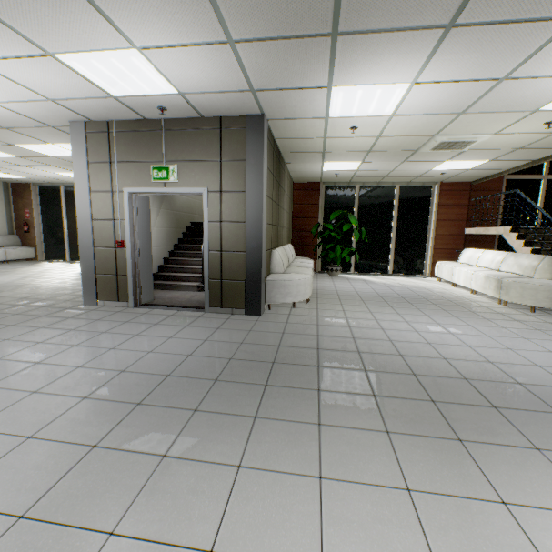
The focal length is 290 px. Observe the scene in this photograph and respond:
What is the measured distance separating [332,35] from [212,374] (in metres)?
3.50

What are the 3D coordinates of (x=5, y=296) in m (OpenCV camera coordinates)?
(-5.74, 0.43, 6.09)

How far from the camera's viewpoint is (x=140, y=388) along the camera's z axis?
2660mm

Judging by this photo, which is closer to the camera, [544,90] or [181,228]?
[544,90]

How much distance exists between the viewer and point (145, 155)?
4981mm

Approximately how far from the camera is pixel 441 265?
30.6 ft

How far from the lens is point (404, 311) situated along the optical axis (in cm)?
565

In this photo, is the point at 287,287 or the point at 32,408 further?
the point at 287,287

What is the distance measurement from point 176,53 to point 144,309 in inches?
156

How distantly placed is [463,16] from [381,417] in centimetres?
342

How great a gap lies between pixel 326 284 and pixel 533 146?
5349 millimetres

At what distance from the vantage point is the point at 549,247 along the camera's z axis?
6621 mm

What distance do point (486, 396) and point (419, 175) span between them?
812 centimetres

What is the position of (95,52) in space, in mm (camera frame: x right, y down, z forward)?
(-1927, -2379, 3086)

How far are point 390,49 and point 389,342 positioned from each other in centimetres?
338

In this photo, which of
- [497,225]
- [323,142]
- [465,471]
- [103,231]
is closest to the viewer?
[465,471]

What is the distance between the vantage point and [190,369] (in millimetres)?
3057

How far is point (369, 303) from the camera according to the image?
6.26 metres

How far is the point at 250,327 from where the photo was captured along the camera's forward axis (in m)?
4.45

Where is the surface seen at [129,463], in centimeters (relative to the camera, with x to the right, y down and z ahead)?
(-92, 117, 181)

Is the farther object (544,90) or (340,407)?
(544,90)

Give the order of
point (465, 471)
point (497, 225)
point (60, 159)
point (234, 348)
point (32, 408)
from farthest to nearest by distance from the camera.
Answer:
point (497, 225), point (60, 159), point (234, 348), point (32, 408), point (465, 471)

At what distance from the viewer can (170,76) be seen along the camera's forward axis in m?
3.53
